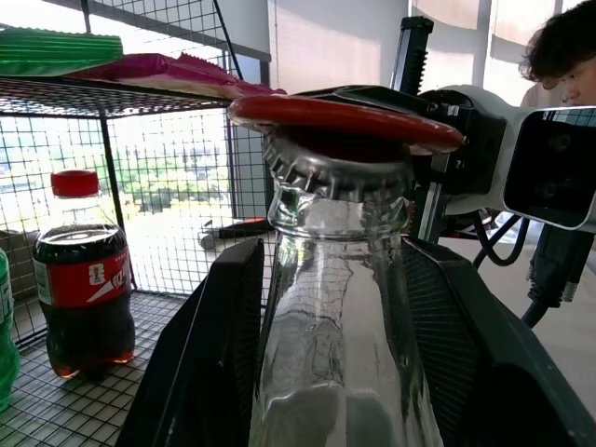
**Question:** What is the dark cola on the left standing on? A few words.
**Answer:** A black wire mesh shelf

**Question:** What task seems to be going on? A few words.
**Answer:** Gripping a glass bottle

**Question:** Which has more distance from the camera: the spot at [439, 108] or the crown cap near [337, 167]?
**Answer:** The spot at [439, 108]

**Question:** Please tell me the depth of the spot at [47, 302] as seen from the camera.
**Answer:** Around 264 mm

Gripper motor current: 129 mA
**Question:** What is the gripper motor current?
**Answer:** The gripper motor current is 129 mA.

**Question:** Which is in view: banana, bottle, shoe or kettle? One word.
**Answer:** Bottle

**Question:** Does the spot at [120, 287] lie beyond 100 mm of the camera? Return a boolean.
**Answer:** True

